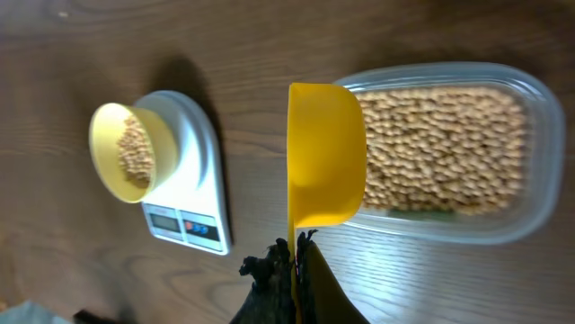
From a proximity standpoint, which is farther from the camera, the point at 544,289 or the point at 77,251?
the point at 77,251

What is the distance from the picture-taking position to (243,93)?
13.33 inches

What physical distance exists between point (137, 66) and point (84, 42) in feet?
0.421

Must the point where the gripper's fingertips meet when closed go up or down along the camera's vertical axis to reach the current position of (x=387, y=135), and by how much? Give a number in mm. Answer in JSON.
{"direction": "up", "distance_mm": 54}

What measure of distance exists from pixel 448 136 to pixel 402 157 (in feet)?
0.120

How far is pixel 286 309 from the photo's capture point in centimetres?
6.2

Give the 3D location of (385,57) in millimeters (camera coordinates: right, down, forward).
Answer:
(90, -92, 259)

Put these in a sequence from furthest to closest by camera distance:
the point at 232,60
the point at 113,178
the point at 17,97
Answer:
the point at 17,97
the point at 113,178
the point at 232,60

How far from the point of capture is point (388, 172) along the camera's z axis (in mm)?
232

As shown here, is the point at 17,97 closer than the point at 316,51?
No

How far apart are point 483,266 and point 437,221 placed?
0.324 feet

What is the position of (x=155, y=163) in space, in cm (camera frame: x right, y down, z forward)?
(-13.8, 0.3, 31.2)

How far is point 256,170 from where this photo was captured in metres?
0.356

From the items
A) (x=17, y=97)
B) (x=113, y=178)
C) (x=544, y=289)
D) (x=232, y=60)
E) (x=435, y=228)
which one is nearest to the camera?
(x=435, y=228)

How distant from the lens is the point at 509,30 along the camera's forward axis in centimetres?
21.6

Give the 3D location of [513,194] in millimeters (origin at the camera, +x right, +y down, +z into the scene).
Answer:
(154, 23, 195)

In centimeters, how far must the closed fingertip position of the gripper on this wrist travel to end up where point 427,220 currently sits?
16.0

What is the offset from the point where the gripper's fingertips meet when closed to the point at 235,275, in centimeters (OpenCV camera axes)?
(-7.0, 13.0, 32.0)

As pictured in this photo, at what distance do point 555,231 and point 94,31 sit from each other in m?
0.602

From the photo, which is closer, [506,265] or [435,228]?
[435,228]

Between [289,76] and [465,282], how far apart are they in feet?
0.864

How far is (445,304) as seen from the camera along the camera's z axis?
28.5 cm

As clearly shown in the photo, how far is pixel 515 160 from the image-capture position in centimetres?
19.5

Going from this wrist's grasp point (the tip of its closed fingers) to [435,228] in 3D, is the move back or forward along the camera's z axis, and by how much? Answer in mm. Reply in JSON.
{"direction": "forward", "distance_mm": 112}

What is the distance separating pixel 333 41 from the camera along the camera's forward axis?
0.278 meters

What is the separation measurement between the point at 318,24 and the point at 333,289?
26.9 cm

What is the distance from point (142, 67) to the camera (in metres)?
0.409
